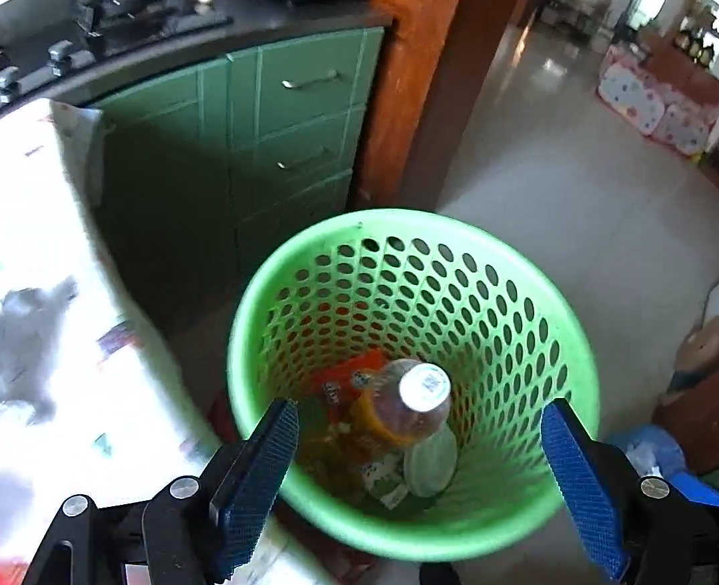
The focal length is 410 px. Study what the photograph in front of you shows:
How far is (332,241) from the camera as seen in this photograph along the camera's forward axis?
33.5cm

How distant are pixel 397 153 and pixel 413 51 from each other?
290 millimetres

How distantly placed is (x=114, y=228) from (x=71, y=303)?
0.529m

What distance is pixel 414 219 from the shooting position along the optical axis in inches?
13.89

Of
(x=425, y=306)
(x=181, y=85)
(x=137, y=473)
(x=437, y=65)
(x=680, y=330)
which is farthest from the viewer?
(x=680, y=330)

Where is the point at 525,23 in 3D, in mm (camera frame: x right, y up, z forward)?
(1837, 3233, 3853)

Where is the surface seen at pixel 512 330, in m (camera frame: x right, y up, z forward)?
(0.142, -0.036, 0.364)

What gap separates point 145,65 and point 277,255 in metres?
0.481

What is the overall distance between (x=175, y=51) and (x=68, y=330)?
52.4cm

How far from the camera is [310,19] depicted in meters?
0.675

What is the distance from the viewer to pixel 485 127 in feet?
6.711

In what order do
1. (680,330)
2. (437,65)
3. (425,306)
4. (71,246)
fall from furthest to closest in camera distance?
(680,330) → (437,65) → (425,306) → (71,246)

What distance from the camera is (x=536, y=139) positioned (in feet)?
6.915

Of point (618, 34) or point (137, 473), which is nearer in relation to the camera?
point (137, 473)

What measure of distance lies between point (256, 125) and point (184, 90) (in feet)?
0.659

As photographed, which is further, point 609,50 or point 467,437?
point 609,50

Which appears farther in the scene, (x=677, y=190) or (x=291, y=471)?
(x=677, y=190)

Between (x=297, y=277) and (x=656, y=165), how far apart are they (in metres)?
3.148

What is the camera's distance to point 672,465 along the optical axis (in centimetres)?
76.0

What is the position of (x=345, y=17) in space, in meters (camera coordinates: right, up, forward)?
(-0.049, 0.564, 0.714)

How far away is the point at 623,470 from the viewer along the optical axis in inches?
2.82

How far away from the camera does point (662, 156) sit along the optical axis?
2.506m

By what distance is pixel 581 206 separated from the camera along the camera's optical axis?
69.96 inches
